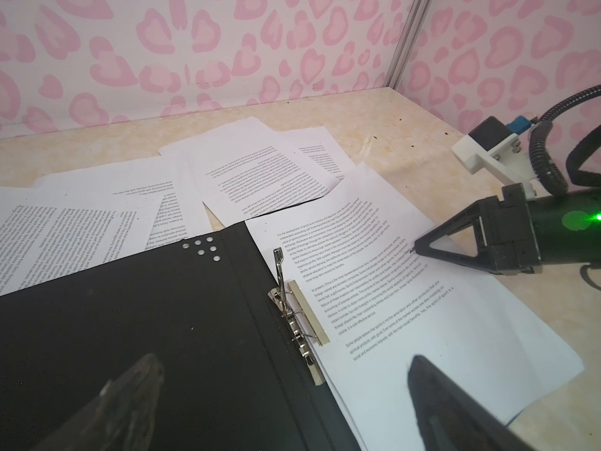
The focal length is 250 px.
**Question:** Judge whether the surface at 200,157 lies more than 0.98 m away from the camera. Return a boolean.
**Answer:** false

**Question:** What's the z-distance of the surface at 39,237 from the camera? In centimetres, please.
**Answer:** 27.9 cm

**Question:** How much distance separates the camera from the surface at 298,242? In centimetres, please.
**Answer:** 33.4 cm

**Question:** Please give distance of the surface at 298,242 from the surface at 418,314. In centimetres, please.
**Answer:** 16.2 cm

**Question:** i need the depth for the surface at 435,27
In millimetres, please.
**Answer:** 676 mm

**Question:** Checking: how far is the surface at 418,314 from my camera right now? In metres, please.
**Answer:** 0.302 m

